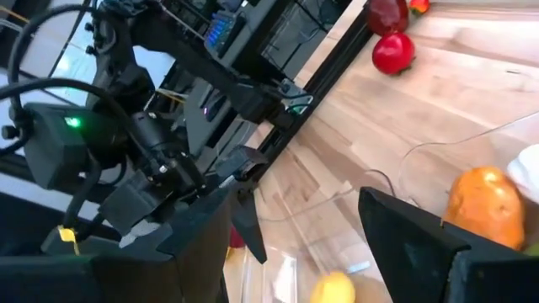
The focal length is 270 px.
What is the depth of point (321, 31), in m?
2.652
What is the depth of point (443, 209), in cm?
34.2
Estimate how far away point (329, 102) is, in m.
0.620
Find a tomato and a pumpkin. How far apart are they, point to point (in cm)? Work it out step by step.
Tomato: pixel (393, 50), depth ≈ 46.7 cm
Pumpkin: pixel (485, 206), depth ≈ 25.8 cm
Difference across the image ≈ 22.7 cm
Depth difference = 46.7 − 25.8 = 20.9 cm
Straight-line distance = √(difference across the image² + depth difference²) = √(22.7² + 20.9²) = 30.9 cm
